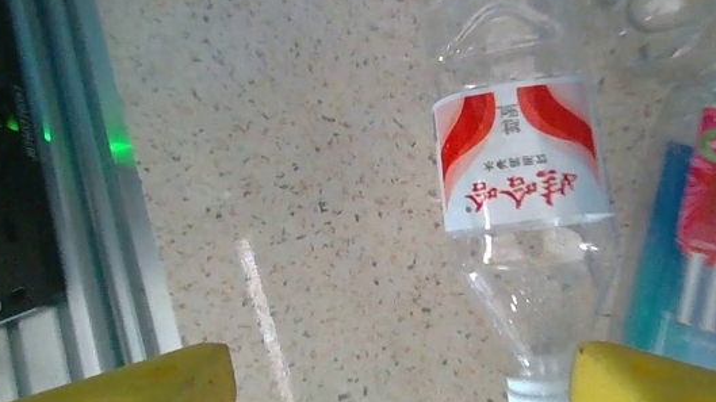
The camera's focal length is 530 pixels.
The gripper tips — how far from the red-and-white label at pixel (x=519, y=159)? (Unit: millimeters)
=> Something like 102 mm.
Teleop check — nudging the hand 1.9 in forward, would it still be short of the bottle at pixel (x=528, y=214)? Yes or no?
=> yes
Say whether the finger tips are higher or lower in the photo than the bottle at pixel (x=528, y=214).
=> The finger tips are lower in the photo.
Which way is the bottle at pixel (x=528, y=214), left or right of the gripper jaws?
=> From what I can see, right.
